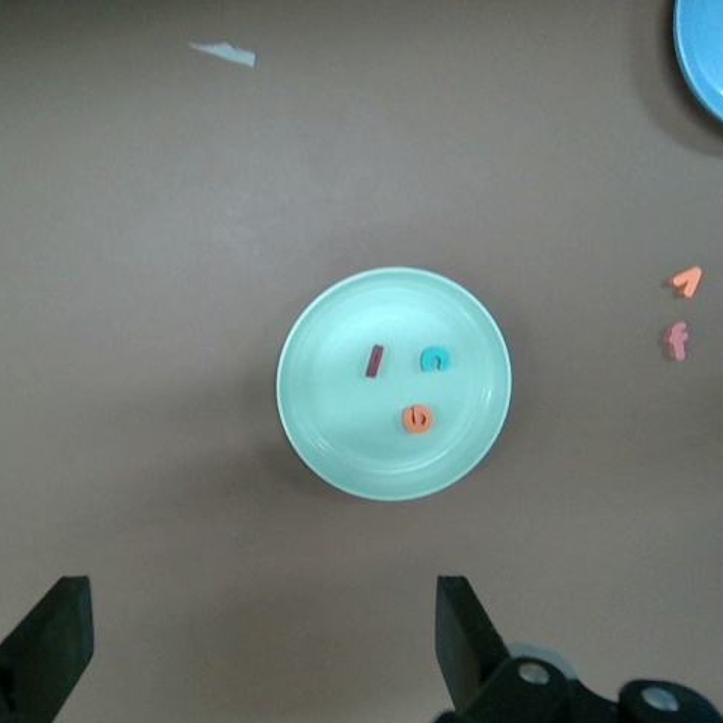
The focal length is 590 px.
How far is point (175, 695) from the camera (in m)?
0.55
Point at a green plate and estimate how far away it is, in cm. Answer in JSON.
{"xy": [344, 420], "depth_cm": 50.5}
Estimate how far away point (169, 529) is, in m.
0.52
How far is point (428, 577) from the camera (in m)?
0.54
